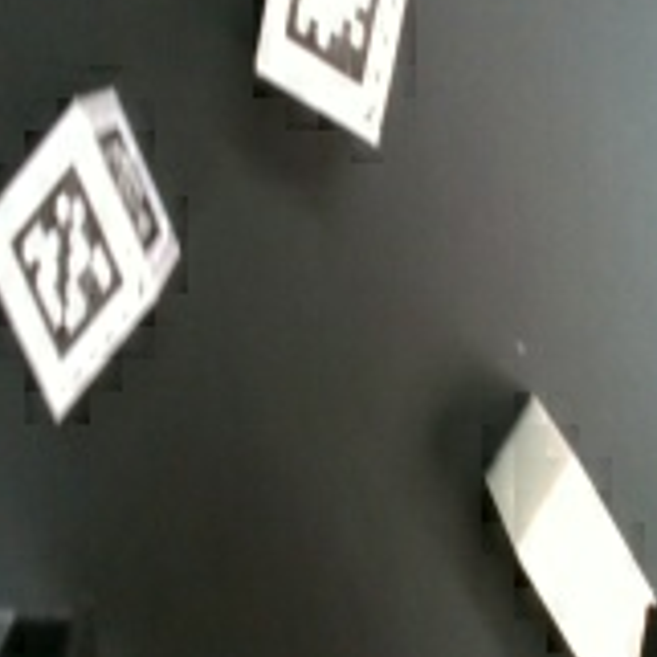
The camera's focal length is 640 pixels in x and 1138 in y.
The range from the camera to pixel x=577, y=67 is 18.3 cm.
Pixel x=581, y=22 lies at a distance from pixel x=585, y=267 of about 4.0 cm.
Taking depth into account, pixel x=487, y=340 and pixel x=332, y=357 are 4.6 cm apart.
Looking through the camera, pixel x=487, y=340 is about 19.2 cm away.
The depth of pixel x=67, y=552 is 19.6 cm.
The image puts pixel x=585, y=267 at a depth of 19.1 cm.
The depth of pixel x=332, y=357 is 19.1 cm.
